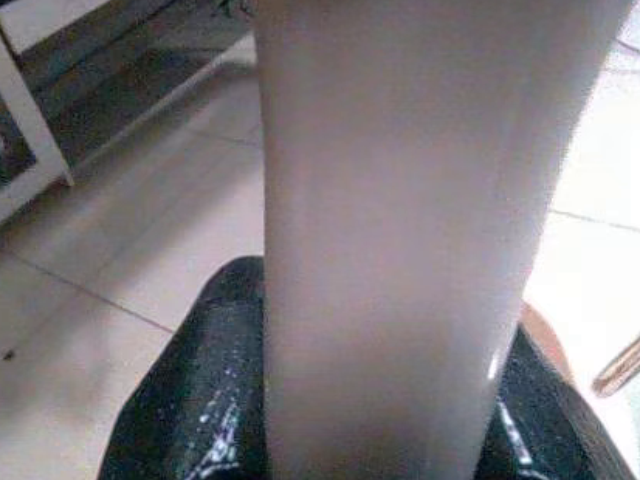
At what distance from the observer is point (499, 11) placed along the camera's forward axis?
0.048m

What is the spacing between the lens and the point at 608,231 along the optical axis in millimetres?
1037

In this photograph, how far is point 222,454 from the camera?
55 millimetres

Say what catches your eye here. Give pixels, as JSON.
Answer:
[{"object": "broom handle", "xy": [408, 161]}]

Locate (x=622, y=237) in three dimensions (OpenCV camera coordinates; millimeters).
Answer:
(476, -4, 1021)

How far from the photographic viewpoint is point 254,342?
6.5 centimetres

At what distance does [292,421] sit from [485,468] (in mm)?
18

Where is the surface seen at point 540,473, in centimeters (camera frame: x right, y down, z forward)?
(1.9, 2.0, 5.6)

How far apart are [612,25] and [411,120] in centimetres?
1.9

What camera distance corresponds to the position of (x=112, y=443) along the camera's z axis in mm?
60

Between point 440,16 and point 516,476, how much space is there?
0.039m

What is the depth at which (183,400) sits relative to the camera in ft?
0.195

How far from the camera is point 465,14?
0.159ft

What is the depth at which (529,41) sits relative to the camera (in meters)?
0.050
